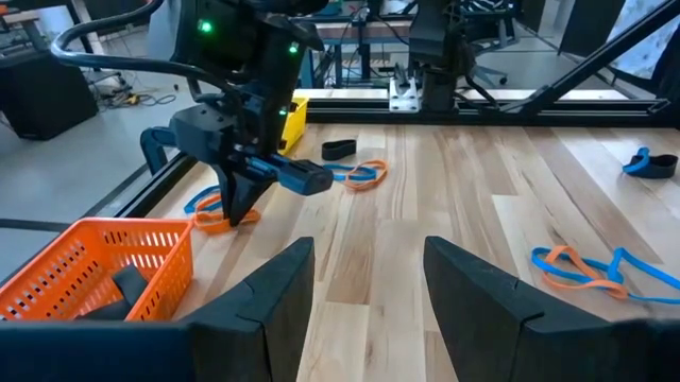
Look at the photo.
As viewed by the camera, the orange basket at (x=62, y=285) sits, relative to the gripper fingers, on the left.
To reach the yellow basket at (x=295, y=121), the orange basket at (x=62, y=285) would have to move horizontally in the image, toward the right.
the on-screen vertical direction for getting the orange basket at (x=62, y=285) to the yellow basket at (x=295, y=121) is up
Pushing the yellow basket at (x=295, y=121) to the orange basket at (x=62, y=285) moves it, in depth from the camera, closer
